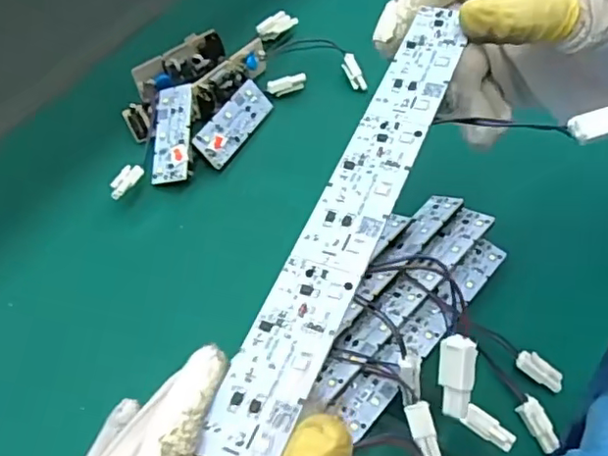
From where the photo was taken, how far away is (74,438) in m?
0.342

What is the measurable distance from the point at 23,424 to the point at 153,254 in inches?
4.70

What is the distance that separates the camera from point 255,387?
163 mm

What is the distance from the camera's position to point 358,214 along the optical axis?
0.193m

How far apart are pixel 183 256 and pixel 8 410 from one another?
0.131 metres

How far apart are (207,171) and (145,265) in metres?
0.070

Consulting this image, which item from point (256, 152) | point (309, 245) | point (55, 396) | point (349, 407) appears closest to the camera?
point (309, 245)

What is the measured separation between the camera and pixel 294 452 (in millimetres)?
146

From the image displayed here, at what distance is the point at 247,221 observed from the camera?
1.237ft

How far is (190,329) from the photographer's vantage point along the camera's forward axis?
1.217 ft

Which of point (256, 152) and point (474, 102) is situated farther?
point (256, 152)

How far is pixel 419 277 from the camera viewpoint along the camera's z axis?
33.8cm

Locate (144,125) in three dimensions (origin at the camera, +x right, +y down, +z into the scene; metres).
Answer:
(-0.102, -0.066, 0.382)

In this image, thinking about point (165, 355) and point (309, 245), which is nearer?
point (309, 245)

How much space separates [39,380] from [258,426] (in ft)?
0.793

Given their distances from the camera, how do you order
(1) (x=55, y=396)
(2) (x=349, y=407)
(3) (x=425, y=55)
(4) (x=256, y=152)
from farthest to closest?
(4) (x=256, y=152), (1) (x=55, y=396), (2) (x=349, y=407), (3) (x=425, y=55)

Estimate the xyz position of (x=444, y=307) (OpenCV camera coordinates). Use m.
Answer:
(0.078, 0.044, 0.335)

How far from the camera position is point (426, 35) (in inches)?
9.35

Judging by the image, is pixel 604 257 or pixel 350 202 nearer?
pixel 350 202

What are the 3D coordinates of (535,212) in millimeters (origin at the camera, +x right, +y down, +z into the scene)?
(143, -10, 374)

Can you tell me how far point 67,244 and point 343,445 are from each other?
0.887ft

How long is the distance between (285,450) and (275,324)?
0.037 meters

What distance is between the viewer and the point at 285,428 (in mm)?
156
